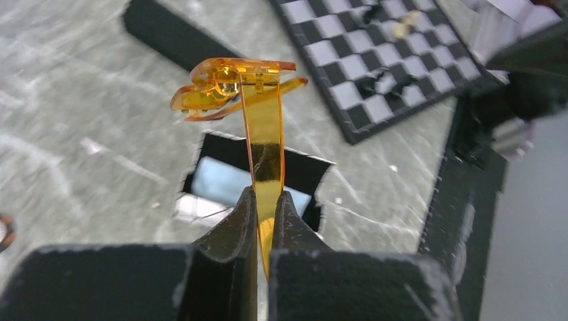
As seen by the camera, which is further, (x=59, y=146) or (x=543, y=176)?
(x=543, y=176)

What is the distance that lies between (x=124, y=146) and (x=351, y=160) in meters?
0.287

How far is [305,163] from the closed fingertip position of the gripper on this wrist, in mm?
200

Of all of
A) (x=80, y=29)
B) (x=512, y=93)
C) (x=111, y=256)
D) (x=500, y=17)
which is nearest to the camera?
(x=111, y=256)

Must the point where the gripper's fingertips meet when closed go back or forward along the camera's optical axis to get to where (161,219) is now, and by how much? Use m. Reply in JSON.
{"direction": "forward", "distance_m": 0.164}

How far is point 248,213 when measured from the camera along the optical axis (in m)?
0.108

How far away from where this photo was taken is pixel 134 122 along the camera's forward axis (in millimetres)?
331

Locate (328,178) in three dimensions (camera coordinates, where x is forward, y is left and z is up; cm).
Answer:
(38.8, -6.1, -2.1)

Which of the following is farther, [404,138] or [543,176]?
[543,176]

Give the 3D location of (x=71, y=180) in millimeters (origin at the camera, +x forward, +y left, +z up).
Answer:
(297, 220, -19)

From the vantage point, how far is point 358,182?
0.401 m

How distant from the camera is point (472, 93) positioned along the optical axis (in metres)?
0.496

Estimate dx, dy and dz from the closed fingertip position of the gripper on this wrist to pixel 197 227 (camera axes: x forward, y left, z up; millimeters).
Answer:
(173, 89, -55)

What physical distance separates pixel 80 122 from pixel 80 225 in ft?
0.367

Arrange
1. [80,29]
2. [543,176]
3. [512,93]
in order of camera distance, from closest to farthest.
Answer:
[80,29] < [512,93] < [543,176]

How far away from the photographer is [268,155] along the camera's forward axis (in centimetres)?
13.2

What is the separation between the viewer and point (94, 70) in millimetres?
333

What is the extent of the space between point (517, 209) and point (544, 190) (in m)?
0.084

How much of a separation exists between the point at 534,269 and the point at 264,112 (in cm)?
55.3

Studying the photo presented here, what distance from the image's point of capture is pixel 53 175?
0.293 m

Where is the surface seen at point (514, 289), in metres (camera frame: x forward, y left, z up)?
(0.430, -0.348, -0.192)

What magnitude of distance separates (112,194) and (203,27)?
24.6 cm

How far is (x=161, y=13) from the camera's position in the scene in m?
0.342

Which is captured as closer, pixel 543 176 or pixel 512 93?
pixel 512 93

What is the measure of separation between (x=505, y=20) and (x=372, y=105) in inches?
17.99

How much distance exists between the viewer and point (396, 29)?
1.550 feet

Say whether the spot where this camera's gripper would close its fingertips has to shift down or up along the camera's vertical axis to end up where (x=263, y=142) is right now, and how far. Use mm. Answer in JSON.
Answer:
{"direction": "up", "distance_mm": 26}
